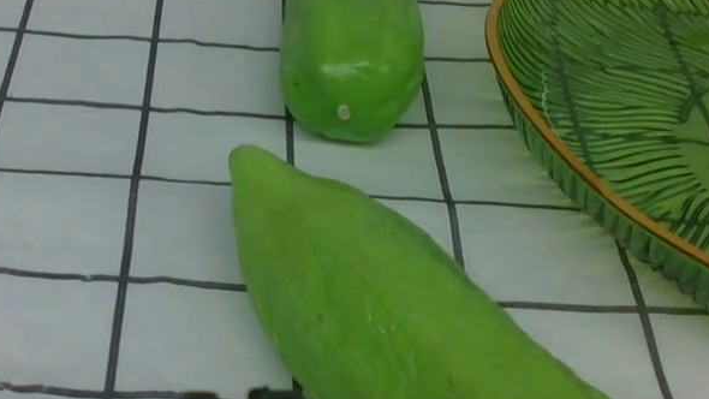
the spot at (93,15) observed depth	379mm
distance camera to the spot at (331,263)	243mm
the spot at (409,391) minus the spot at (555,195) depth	-120mm
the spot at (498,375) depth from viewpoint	217mm
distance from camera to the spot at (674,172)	354mm
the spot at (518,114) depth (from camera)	314mm
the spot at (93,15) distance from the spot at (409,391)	216mm
